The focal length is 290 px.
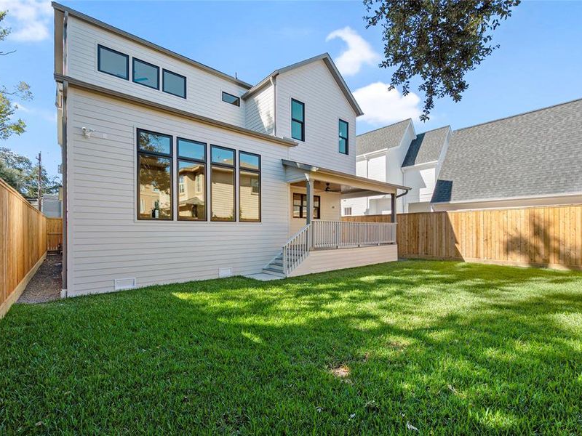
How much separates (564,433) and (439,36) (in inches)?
210

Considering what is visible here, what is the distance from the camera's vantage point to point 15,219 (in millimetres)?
5540

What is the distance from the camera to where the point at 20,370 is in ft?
8.55

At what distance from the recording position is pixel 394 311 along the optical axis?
4.56 m

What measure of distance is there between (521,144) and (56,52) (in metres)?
18.8

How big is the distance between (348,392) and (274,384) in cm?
61

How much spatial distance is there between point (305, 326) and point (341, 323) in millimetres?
526

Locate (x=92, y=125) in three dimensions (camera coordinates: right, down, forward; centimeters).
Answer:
(-421, -197, 601)

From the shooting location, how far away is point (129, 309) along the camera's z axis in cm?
462

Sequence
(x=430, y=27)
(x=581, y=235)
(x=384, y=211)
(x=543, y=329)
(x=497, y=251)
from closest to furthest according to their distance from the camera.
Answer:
1. (x=543, y=329)
2. (x=430, y=27)
3. (x=581, y=235)
4. (x=497, y=251)
5. (x=384, y=211)

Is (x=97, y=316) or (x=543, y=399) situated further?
(x=97, y=316)

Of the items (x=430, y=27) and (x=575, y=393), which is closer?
(x=575, y=393)

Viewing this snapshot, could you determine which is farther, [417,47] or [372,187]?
[372,187]

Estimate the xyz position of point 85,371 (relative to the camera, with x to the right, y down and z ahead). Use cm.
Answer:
(-190, 142, 261)

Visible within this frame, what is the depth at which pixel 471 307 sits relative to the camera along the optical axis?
4845mm

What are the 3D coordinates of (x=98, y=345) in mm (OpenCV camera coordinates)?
(-2158, 1433, 3176)

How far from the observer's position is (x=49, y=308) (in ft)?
15.3

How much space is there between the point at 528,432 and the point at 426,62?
5282mm

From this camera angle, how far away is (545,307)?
480 cm

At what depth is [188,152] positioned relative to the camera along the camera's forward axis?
734 centimetres

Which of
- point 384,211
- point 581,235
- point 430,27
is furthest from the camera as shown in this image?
point 384,211

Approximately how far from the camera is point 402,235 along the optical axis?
510 inches

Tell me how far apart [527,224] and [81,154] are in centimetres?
1293
